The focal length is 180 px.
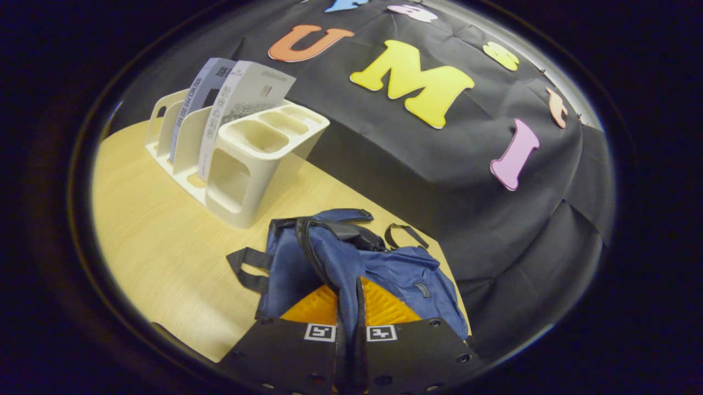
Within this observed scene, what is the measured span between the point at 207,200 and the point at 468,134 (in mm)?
703

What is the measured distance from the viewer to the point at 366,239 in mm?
307

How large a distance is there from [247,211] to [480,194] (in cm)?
67.8

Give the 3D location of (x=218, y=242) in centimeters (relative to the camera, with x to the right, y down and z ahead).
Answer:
(-18.5, 4.7, 20.4)

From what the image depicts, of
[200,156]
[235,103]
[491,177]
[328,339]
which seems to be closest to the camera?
[328,339]

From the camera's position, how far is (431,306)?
247 mm

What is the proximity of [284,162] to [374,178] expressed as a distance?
41.7cm

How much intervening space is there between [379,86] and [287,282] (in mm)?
640

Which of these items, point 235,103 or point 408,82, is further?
point 408,82

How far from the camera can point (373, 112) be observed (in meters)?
0.488

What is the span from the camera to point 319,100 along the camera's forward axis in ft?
1.635

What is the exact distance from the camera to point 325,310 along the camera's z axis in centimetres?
9.0

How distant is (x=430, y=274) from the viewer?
329mm

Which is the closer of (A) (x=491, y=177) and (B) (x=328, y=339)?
(B) (x=328, y=339)

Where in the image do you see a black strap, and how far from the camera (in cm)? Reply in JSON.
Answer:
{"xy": [247, 269], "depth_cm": 19.3}

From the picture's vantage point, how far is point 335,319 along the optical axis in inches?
3.23

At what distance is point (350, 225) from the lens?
30.9cm

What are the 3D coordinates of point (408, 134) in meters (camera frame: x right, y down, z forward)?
(0.191, -0.283, 0.494)
